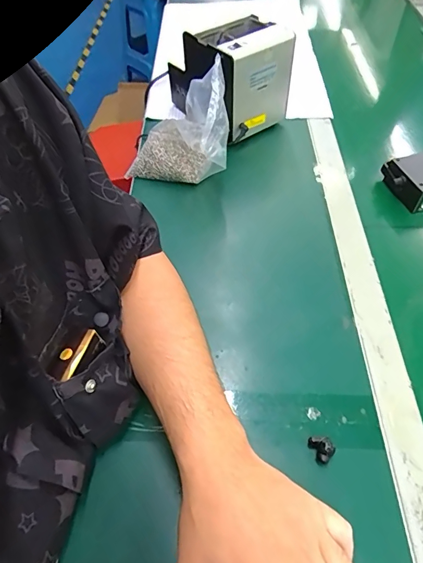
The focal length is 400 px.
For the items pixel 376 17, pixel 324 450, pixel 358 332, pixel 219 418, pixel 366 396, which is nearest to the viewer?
pixel 219 418

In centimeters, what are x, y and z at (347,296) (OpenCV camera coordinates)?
(16.6, 1.9, 48.4)

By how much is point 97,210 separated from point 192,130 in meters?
0.28

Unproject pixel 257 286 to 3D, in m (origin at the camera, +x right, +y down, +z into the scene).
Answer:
(0.060, 0.007, 0.520)

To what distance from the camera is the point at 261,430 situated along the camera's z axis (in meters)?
0.40

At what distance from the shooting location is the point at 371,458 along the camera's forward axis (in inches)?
14.75

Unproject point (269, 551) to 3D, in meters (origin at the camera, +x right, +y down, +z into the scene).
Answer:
(0.039, 0.182, 0.267)

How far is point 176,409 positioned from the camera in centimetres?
32.5

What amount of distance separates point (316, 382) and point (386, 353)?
3.40 inches

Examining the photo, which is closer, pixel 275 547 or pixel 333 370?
pixel 275 547

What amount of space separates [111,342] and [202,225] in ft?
0.86

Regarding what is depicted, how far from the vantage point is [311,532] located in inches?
11.13

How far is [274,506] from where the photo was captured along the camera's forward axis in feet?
0.94

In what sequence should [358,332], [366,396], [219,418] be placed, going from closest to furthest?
1. [219,418]
2. [366,396]
3. [358,332]

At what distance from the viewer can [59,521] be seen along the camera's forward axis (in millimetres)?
324

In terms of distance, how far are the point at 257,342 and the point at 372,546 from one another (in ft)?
0.72

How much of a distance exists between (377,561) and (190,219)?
440 millimetres

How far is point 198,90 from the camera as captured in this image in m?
0.56

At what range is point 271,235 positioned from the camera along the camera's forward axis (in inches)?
21.98

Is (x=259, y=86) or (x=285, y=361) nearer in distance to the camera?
(x=285, y=361)

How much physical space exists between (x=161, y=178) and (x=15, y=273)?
38.3cm

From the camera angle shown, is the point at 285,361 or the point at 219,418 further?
the point at 285,361

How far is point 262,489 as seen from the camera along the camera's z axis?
294 millimetres
